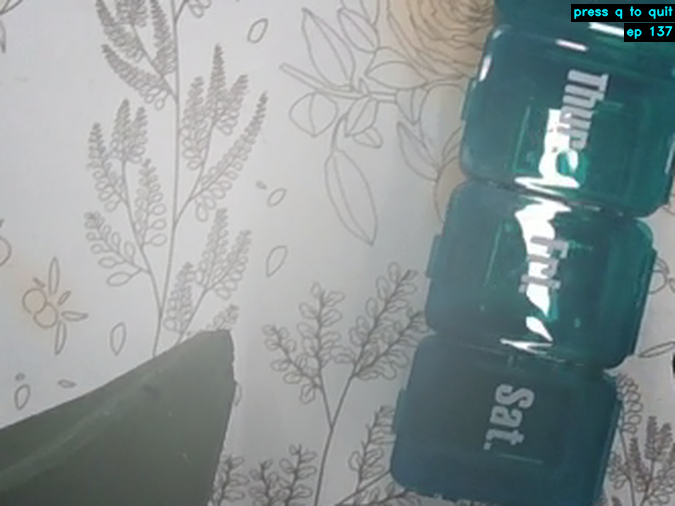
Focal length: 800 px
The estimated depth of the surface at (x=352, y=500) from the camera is 17.1 centimeters.
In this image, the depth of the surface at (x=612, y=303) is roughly 14.0 centimeters.
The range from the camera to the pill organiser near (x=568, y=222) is 13.9 centimeters.
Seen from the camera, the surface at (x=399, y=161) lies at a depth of 16.7 centimeters.
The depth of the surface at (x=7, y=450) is 9.6 centimeters.
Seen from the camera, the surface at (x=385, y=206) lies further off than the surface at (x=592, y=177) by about 2.9 centimeters.
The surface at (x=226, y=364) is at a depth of 14.8 centimeters.
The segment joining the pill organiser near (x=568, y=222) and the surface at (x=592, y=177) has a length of 0.9 centimeters.
